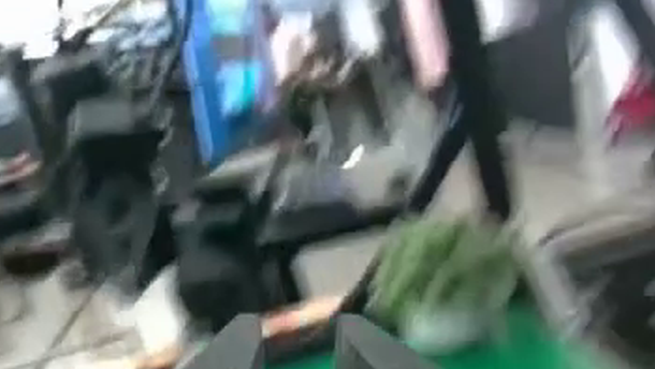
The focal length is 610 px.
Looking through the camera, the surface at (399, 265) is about 66.6 centimeters away.
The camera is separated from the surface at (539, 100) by 479.1 centimeters.
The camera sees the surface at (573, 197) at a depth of 389.5 centimeters.
